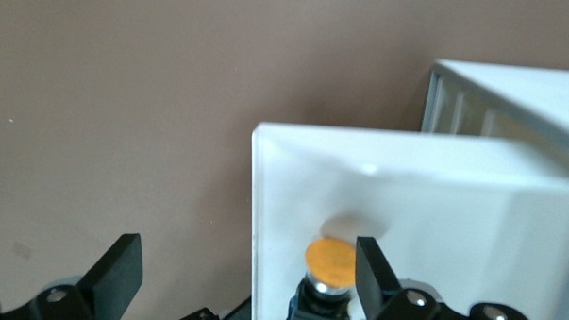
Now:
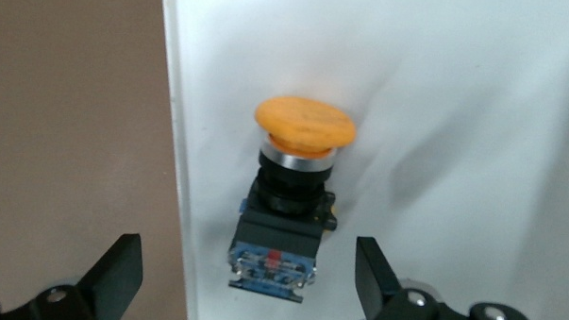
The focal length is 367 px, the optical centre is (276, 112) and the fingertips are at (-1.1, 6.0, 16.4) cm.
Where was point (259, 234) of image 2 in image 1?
out of view
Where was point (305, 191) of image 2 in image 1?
[331, 303]
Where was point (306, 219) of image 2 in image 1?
[332, 317]
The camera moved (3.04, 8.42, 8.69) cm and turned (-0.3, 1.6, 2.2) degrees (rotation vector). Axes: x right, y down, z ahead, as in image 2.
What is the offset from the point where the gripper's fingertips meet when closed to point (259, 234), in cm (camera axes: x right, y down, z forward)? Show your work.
Same point in image 1: out of view, so can't triangulate
Depth ≈ 15.8 cm
Right of the camera = (x − centre x) × depth / focal length = (259 − 276) × 15.8 / 367 = -0.7 cm
Down from the camera = (y − centre y) × depth / focal length = (234 − 112) × 15.8 / 367 = 5.3 cm
From the fingertips = (right, down, depth) − fingertips = (-0.7, 5.3, 15.8) − (-1.1, 6.0, 16.4) = (0.4, -0.7, -0.6) cm
Between the fingers? yes
